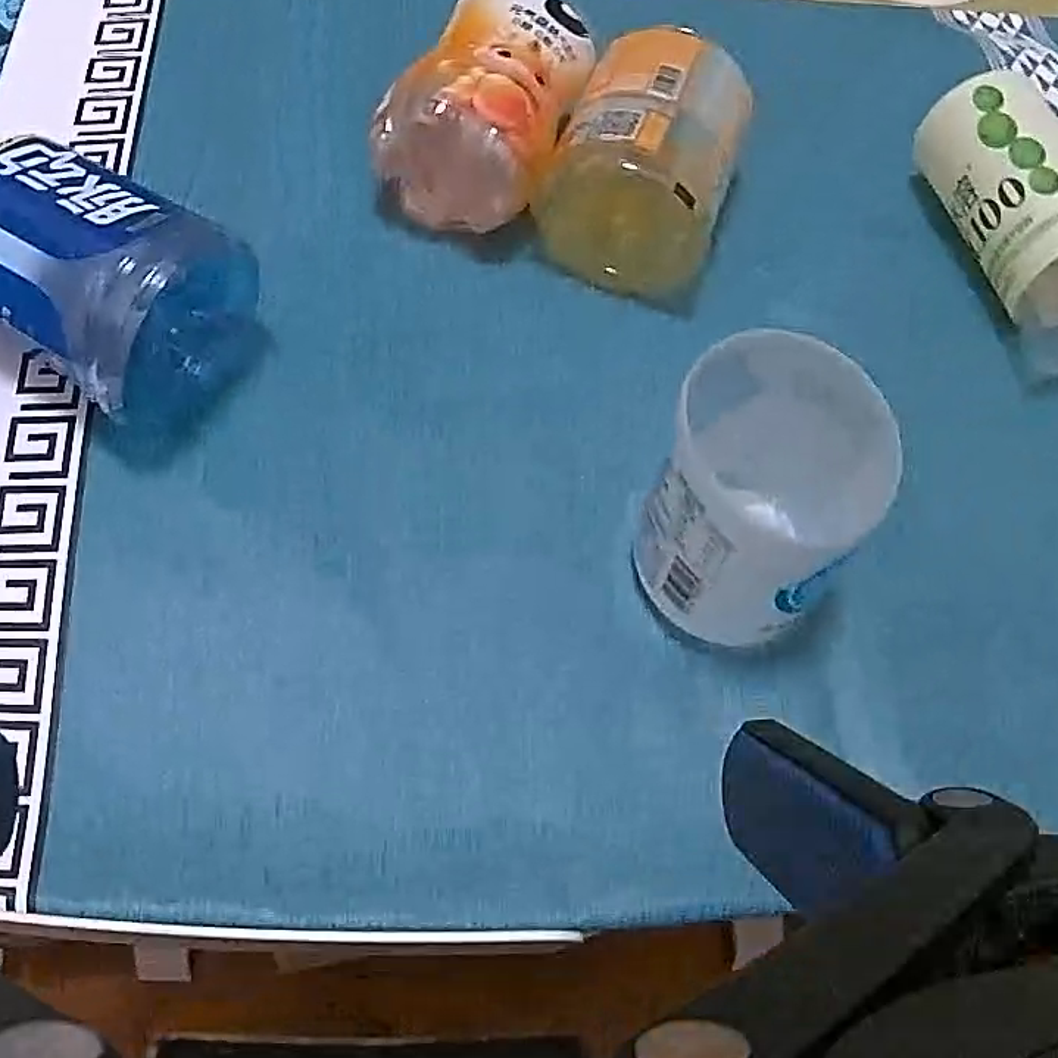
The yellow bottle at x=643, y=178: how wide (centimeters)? 5.7 cm
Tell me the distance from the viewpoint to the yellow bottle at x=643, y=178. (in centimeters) 32.3 cm
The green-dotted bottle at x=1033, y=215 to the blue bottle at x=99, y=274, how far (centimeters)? 31.8 cm
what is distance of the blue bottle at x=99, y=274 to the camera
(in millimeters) 296 mm
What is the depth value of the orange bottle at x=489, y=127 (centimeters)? 33.4 cm
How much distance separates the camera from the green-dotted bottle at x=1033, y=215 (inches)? 13.2 in
